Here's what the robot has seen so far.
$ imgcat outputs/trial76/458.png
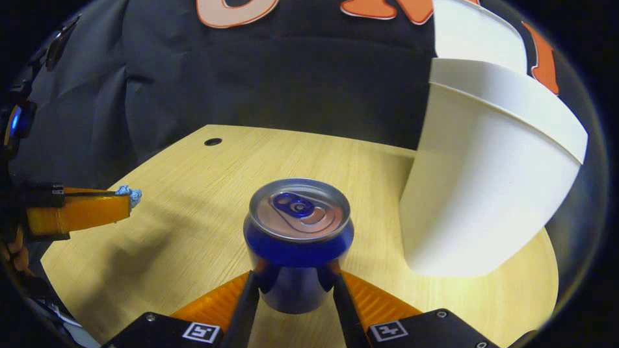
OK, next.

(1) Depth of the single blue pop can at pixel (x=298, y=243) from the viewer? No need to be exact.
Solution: 86 mm or so.
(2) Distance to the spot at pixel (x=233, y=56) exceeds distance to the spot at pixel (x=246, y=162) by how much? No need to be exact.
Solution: 97 mm.
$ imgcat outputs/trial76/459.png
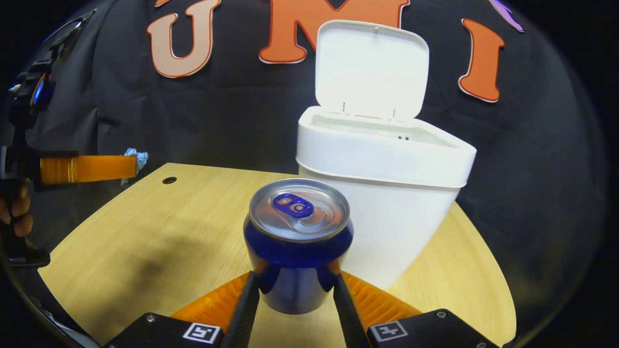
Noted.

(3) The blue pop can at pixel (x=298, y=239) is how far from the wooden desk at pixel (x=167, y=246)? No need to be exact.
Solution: It's about 441 mm.
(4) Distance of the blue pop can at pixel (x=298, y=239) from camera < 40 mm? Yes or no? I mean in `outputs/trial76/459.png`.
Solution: No
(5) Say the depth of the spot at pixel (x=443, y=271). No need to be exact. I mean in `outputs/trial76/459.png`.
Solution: About 342 mm.
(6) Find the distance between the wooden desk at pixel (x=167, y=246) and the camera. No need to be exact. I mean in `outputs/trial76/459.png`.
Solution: Around 357 mm.
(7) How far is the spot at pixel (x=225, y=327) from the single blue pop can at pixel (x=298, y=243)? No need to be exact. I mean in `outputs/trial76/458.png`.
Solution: 60 mm or so.
